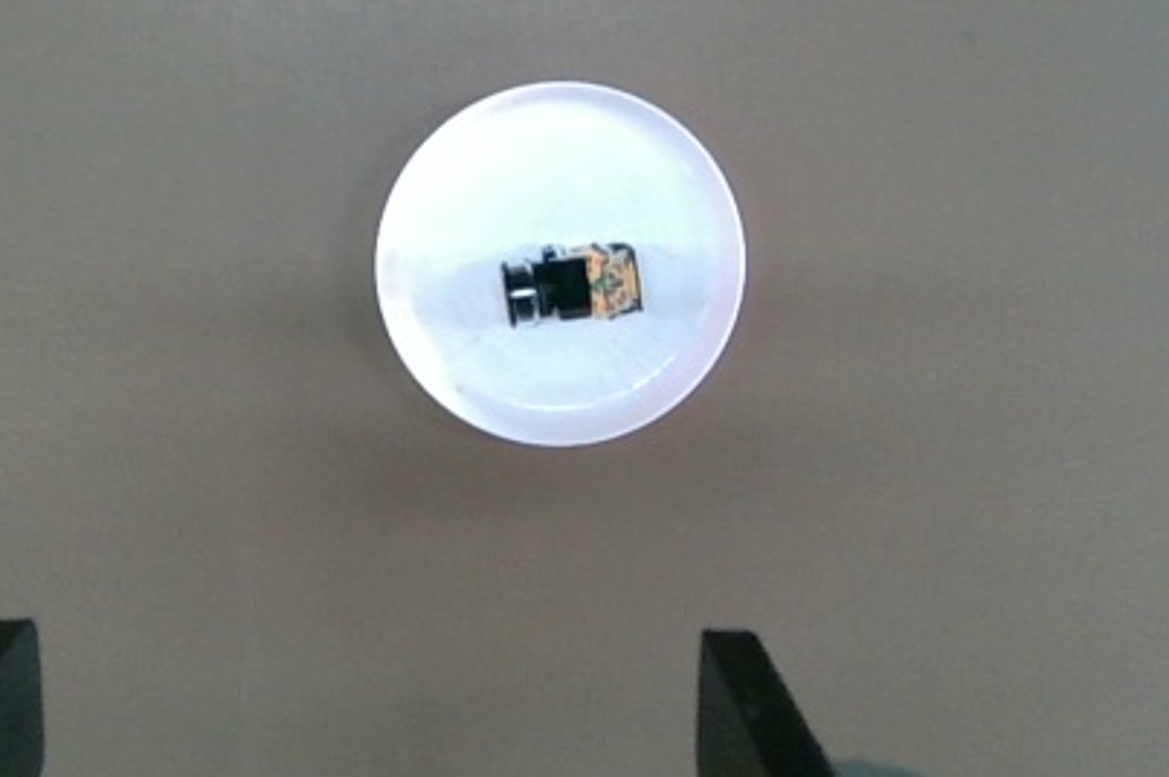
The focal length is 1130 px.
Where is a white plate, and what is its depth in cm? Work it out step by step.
Position in the image: (546, 163)
Endpoints: (378, 263), (744, 263)
Span in the image = 744 - 378 = 366 px
Actual span: about 18.4 cm
Distance = focal length * actual span / span in the image = 1130 * 18.4 / 366 = 56.8 cm
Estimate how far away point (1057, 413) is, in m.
0.589
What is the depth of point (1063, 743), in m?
0.616
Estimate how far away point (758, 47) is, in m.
0.565
